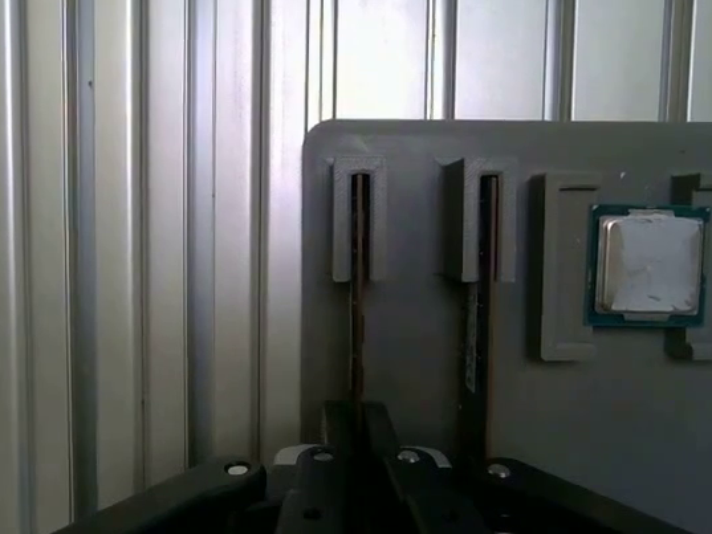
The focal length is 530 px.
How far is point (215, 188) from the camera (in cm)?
17.3
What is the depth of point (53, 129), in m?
0.172
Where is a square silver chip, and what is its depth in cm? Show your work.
Location: (649, 248)
Edges: (646, 317), (652, 211)
Size in the image = sqrt((652 - 646)^2 + (317 - 211)^2) = 106 px
Actual size ≈ 3.2 cm
Depth = focal length * actual size / size in the image = 530 * 3.2 / 106 = 16.0 cm
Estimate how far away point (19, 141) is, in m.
0.172
